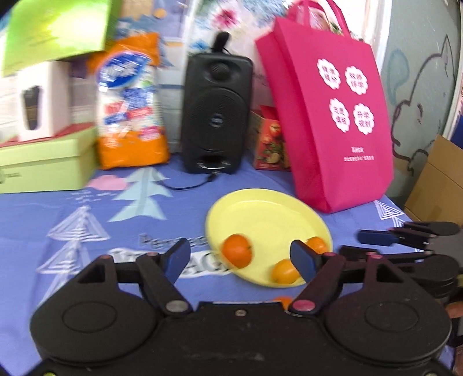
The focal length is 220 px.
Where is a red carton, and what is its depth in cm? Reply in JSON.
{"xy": [266, 141], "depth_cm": 43.5}
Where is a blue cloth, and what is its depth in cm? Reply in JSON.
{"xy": [124, 216], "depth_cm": 29.0}
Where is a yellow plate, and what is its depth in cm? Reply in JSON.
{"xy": [272, 218], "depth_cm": 34.6}
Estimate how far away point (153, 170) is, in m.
0.40
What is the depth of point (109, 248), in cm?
23.4
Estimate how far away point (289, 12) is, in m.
0.37
